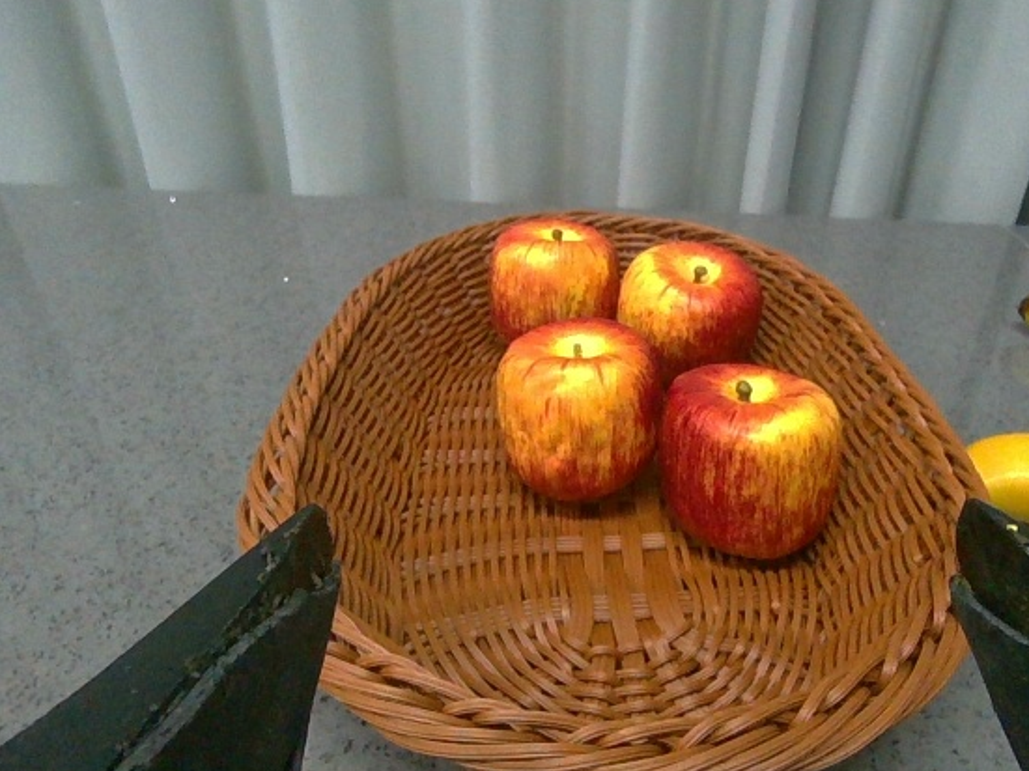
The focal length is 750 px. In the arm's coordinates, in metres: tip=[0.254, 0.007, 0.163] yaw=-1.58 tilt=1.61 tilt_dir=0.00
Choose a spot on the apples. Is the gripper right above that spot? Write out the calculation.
Apples: at (574, 411)
Going straight down, the gripper lands: below the image
Gap right in the image ≈ -0.003 m
Gap up in the image ≈ 0.151 m
Image right, in the arm's axes = (cos(yaw), sin(yaw)) = (cos(-1.58), sin(-1.58)) = (-0.009, -1.000)
Image up, in the arm's axes = (-sin(yaw), cos(yaw)) = (1.000, -0.009)
Move = gap right × image right + gap up × image up = -0.003 × (-0.009, -1.000) + 0.151 × (1.000, -0.009) = (0.151, 0.002) m
Target = tip + move = (0.254, 0.007) + (0.151, 0.002) = (0.405, 0.009) m
Length of the move = √(0.151² + 0.002²) = 0.151 m
Lined up (within 0.02 m)? 0.151 ≥ 0.02, so no
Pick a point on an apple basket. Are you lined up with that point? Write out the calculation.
Apple basket: at (342, 460)
Going straight down, the gripper lands: below the image
Gap right in the image ≈ -0.088 m
Gap up in the image ≈ 0.143 m
Image right, in the arm's axes = (cos(yaw), sin(yaw)) = (cos(-1.58), sin(-1.58)) = (-0.009, -1.000)
Image up, in the arm's axes = (-sin(yaw), cos(yaw)) = (1.000, -0.009)
Move = gap right × image right + gap up × image up = -0.088 × (-0.009, -1.000) + 0.143 × (1.000, -0.009) = (0.144, 0.087) m
Target = tip + move = (0.254, 0.007) + (0.144, 0.087) = (0.398, 0.094) m
Length of the move = √(0.144² + 0.087²) = 0.168 m
Lined up (within 0.02 m)? 0.168 ≥ 0.02, so no
